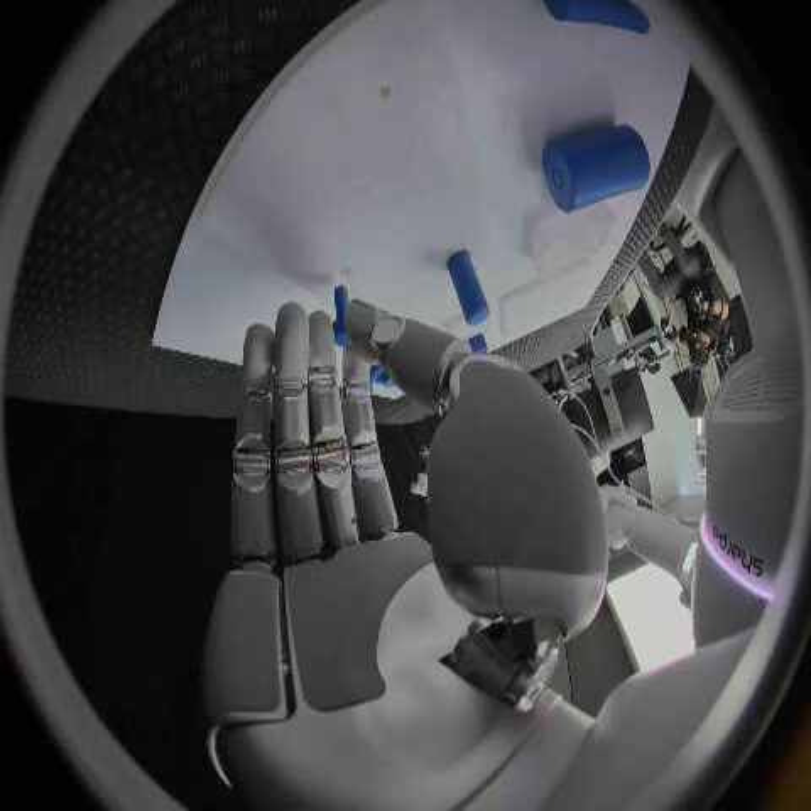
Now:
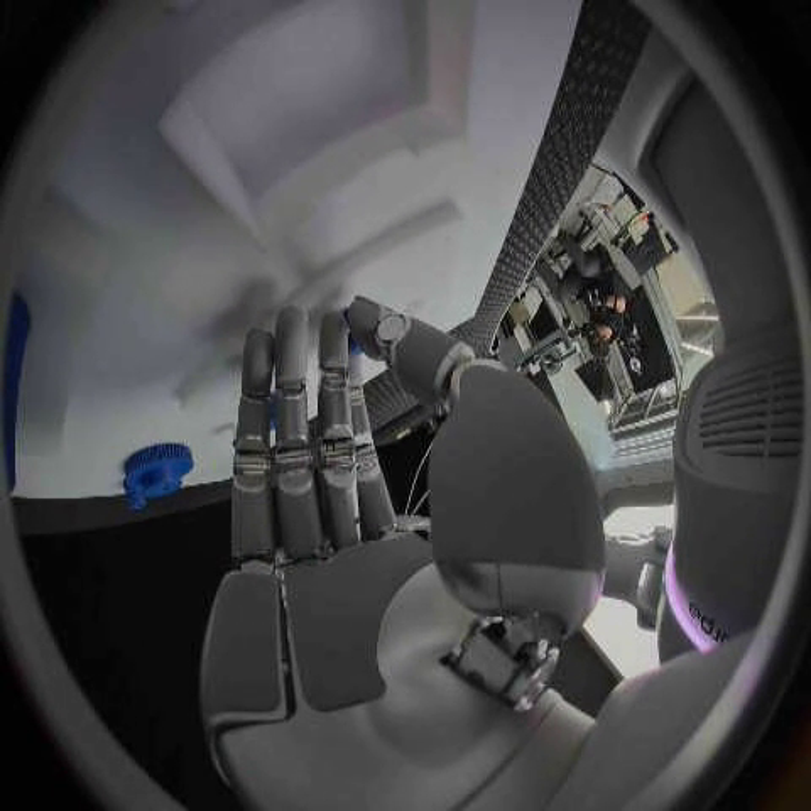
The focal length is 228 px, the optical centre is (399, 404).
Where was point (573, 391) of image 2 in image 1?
[667, 399]
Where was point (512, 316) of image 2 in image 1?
[611, 308]
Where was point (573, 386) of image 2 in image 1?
[667, 393]
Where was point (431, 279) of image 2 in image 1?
[570, 285]
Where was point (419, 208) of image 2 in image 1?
[575, 258]
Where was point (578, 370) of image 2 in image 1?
[674, 378]
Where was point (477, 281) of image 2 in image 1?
[591, 286]
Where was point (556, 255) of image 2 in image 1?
[657, 248]
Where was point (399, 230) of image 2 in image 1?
[566, 266]
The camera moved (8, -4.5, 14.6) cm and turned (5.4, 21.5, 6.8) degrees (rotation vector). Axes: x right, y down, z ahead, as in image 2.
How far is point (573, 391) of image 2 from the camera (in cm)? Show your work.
Same point in image 1: (667, 399)
Lens distortion: too large to triangulate
Depth by eye ≈ 306.3 cm
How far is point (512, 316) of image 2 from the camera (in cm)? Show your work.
Same point in image 1: (611, 308)
Lens distortion: too large to triangulate
Depth by eye ≈ 129.4 cm
